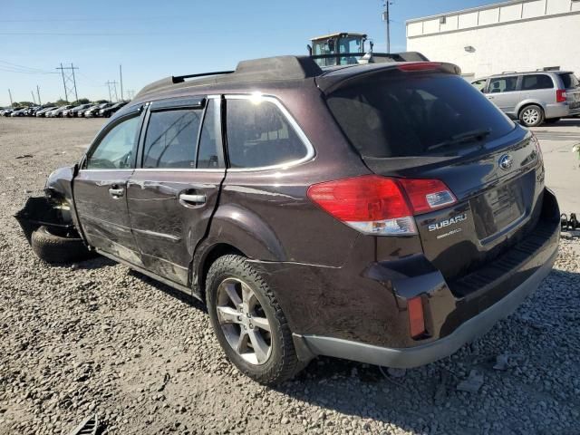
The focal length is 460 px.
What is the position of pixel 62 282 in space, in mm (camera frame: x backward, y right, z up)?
(-4559, -2248, -642)

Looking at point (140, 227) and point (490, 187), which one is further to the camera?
point (140, 227)

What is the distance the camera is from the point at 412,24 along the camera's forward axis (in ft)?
142

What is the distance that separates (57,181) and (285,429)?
377 cm

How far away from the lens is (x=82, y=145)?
1973 cm

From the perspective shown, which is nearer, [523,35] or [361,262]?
[361,262]

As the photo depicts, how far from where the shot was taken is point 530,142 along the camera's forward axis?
288 centimetres

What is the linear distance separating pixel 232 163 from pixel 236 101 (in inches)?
15.3

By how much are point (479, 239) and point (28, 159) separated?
16.9 meters

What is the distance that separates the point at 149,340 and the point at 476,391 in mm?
2232

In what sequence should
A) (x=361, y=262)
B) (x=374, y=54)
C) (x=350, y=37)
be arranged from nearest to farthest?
1. (x=361, y=262)
2. (x=374, y=54)
3. (x=350, y=37)

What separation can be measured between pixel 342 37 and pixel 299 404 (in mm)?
22109

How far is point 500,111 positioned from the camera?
304cm

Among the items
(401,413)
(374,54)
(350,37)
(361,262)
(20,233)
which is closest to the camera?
(361,262)

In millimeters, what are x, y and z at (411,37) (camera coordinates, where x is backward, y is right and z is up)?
(-43406, 11492, 16960)

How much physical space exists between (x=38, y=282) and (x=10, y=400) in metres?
2.03

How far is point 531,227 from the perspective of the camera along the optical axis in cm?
282

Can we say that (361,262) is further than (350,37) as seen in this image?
No

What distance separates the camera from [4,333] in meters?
3.59

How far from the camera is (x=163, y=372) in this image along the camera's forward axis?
117 inches

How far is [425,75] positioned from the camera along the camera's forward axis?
105 inches

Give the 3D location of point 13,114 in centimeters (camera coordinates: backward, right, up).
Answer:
(-7006, -4213, 1565)

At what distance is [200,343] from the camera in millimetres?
3283
